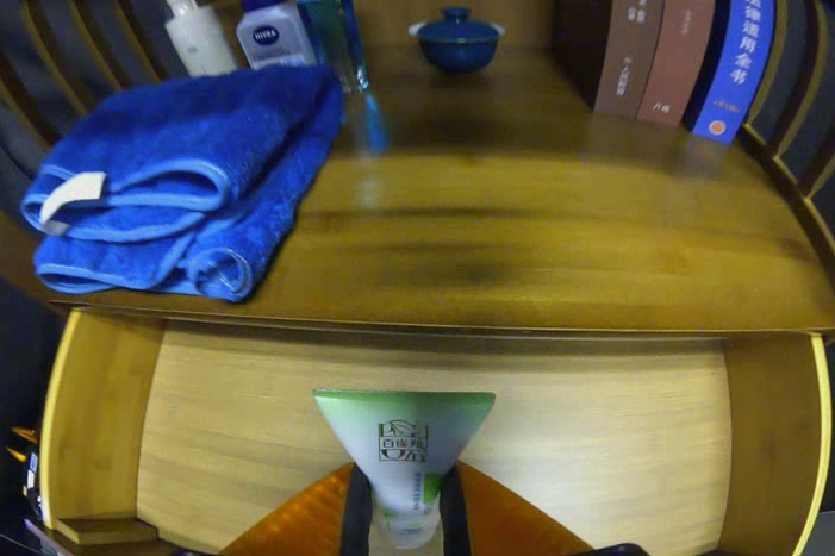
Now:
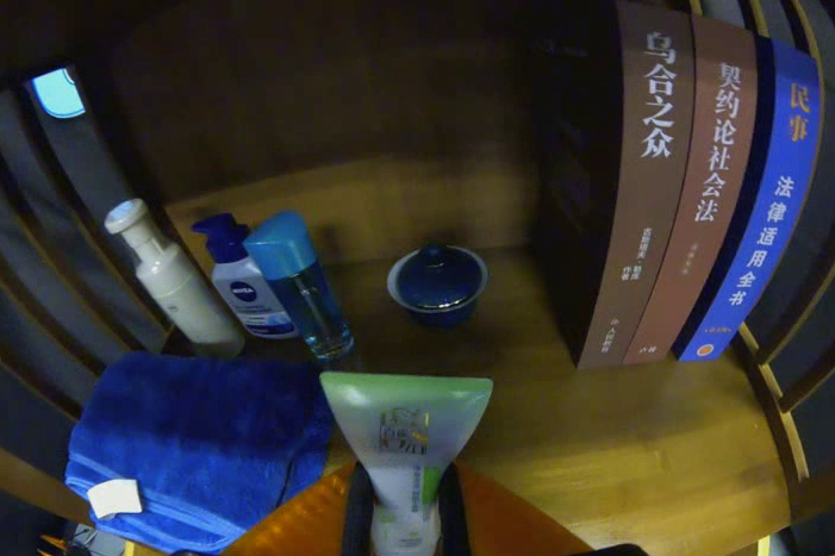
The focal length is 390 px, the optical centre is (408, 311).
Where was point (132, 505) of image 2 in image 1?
[89, 195]
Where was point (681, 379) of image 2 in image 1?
[696, 146]
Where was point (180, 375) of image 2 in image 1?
[185, 84]
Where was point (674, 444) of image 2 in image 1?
[700, 187]
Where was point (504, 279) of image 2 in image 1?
[522, 64]
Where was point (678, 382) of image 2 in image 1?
[693, 147]
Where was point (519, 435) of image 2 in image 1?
[540, 145]
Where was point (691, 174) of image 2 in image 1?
out of view
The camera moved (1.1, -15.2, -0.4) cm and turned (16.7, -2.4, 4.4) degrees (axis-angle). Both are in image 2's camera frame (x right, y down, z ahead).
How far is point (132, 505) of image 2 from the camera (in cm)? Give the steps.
Match in image 1: (89, 195)
Lens distortion: too large to triangulate
Depth ≈ 16.6 cm
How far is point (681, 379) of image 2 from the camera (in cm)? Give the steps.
Match in image 1: (696, 146)
Lens distortion: too large to triangulate
Depth ≈ 23.4 cm
